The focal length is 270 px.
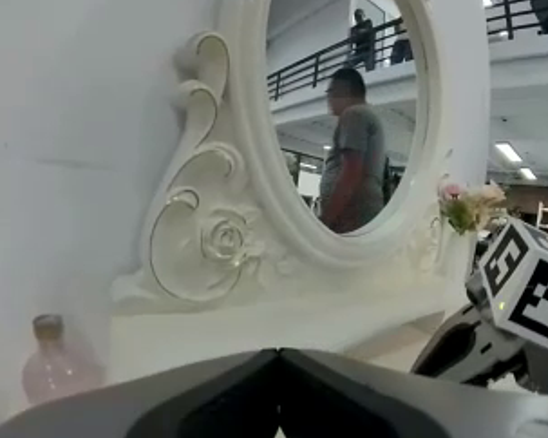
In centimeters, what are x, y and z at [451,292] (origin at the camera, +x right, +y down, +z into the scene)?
(38.7, 16.1, 52.3)

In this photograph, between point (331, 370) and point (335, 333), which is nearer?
point (331, 370)

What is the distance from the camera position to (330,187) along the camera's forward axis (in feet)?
1.546

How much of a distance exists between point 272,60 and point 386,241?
0.372m

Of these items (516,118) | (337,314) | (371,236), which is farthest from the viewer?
(516,118)

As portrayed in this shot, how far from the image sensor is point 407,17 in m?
0.510

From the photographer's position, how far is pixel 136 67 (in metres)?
0.277

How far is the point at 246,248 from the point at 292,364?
255mm

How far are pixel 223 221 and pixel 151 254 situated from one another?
87mm

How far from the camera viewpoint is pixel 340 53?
45.5cm

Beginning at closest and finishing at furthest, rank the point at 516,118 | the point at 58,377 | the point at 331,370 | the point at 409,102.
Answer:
the point at 331,370
the point at 58,377
the point at 409,102
the point at 516,118

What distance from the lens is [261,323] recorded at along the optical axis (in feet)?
1.050

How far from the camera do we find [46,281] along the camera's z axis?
0.254 meters

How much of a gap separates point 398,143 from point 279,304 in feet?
1.472

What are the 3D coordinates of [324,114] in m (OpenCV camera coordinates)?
(0.086, -0.179, 0.448)

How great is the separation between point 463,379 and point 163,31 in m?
0.485

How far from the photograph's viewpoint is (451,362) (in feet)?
0.755

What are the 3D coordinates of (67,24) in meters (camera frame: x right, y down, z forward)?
(-0.232, -0.218, 0.226)

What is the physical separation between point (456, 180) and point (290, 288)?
0.553m

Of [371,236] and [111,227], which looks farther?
[371,236]

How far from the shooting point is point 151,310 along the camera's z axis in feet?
0.946

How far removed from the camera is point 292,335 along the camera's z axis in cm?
29.8

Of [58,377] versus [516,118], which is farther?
[516,118]
